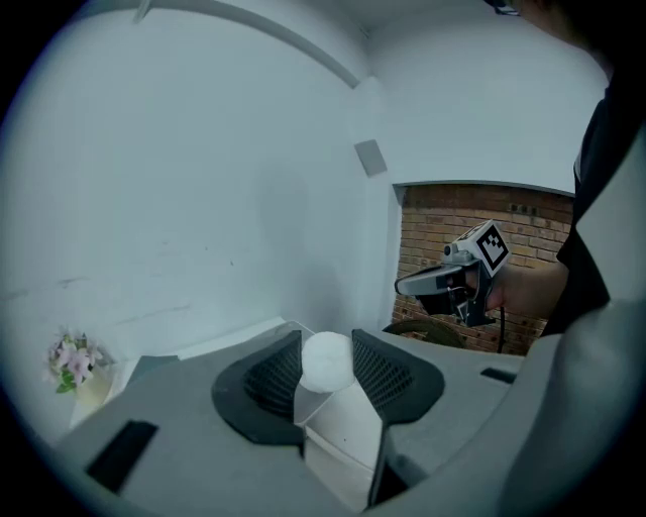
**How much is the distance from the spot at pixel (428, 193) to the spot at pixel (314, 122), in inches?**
Just about 31.7 inches.

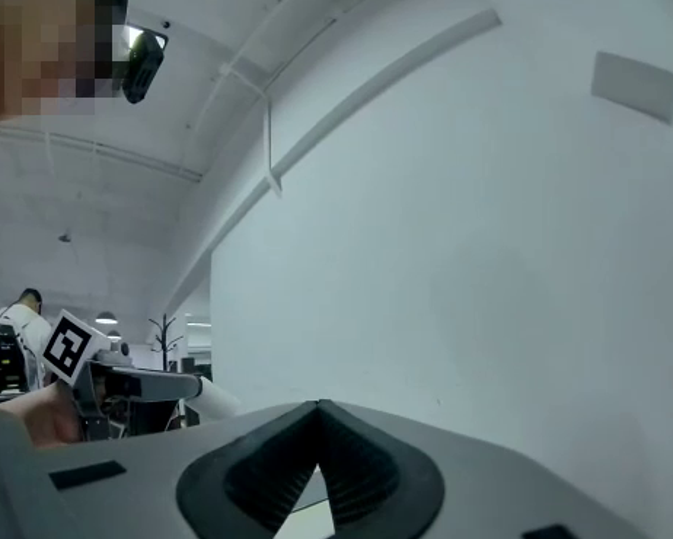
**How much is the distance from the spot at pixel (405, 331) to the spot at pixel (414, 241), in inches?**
Just about 9.7 inches.

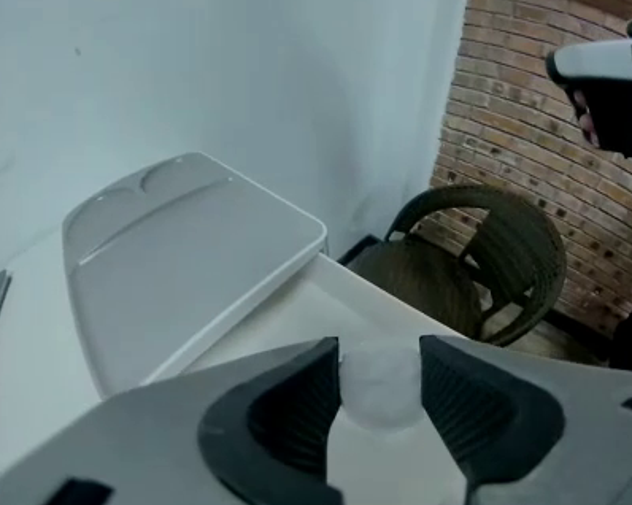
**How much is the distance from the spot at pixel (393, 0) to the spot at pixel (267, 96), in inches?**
Just about 21.0 inches.

